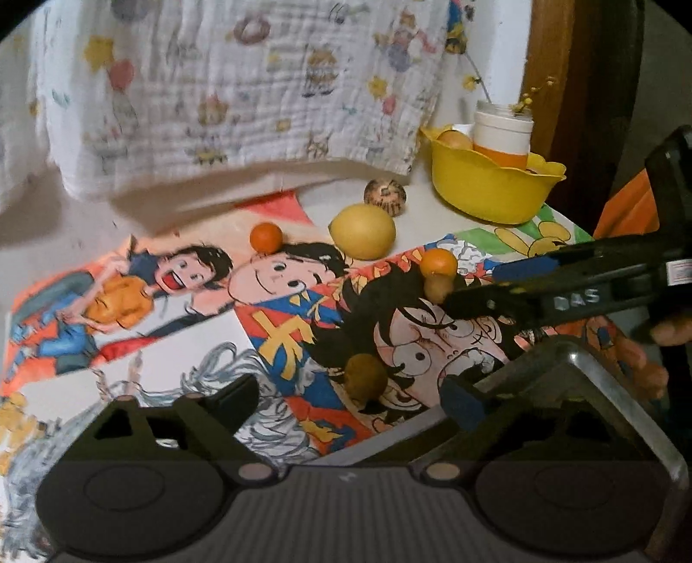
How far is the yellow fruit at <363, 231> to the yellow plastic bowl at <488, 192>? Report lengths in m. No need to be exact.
0.19 m

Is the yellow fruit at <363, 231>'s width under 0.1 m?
Yep

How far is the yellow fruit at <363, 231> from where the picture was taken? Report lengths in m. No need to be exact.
0.29 m

